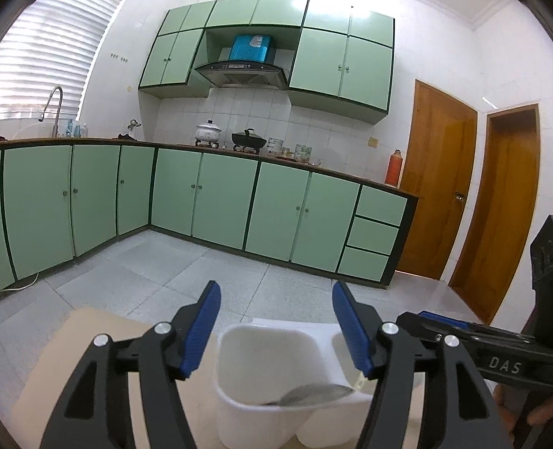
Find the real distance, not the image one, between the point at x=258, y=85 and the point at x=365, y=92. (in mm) about 1020 mm
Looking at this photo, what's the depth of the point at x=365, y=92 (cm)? about 135.6 cm
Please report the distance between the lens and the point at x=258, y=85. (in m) about 1.842 m
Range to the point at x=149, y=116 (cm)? about 196.8 cm
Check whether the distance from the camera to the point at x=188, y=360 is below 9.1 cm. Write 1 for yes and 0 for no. 1
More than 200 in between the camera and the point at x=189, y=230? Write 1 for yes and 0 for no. 0
